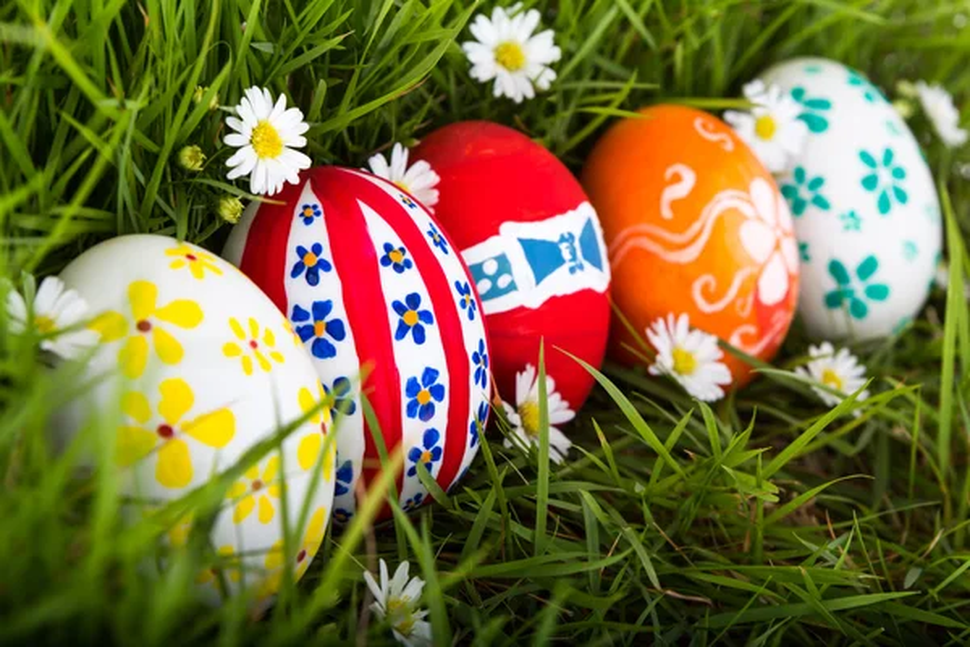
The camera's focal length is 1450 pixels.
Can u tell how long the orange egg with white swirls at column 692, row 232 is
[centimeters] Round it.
5

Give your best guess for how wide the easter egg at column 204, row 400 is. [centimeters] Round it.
4

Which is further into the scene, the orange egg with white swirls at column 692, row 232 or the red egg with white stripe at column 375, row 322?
orange egg with white swirls

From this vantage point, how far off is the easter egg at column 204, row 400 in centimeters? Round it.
20

